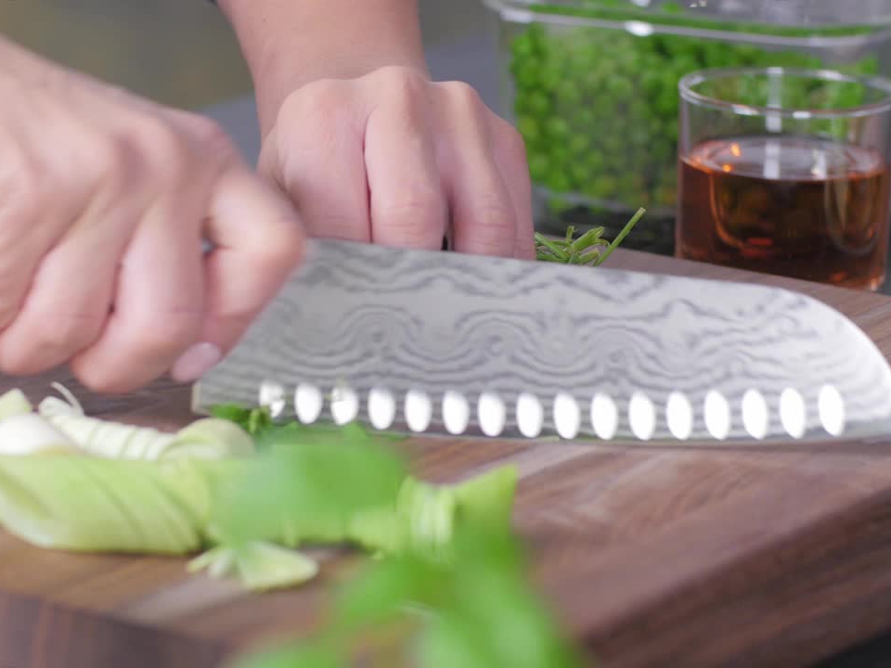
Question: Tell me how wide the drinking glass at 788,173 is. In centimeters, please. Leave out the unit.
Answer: 7.7

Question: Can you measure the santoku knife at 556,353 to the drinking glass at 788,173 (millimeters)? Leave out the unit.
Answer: 152

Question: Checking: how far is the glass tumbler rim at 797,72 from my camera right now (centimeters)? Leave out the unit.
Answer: 69.0

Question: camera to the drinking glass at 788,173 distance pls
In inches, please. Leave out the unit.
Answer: 25.4

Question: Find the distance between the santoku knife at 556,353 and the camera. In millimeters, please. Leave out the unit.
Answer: 530

